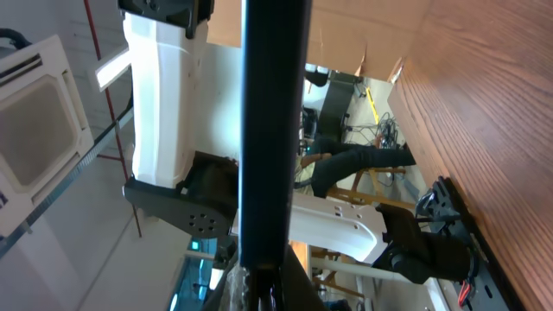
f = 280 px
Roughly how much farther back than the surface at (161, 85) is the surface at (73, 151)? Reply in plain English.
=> Depth-wise, the surface at (73, 151) exceeds the surface at (161, 85) by 306.6 centimeters.
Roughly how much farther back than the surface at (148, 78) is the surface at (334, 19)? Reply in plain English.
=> Depth-wise, the surface at (334, 19) exceeds the surface at (148, 78) by 48.5 centimeters.
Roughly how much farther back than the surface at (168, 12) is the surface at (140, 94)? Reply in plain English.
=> Depth-wise, the surface at (140, 94) exceeds the surface at (168, 12) by 4.8 centimeters.
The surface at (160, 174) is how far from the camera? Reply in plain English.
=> The camera sees the surface at (160, 174) at a depth of 30.7 centimeters.
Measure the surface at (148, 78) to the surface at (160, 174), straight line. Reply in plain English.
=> The Euclidean distance from the surface at (148, 78) to the surface at (160, 174) measures 10.8 centimeters.
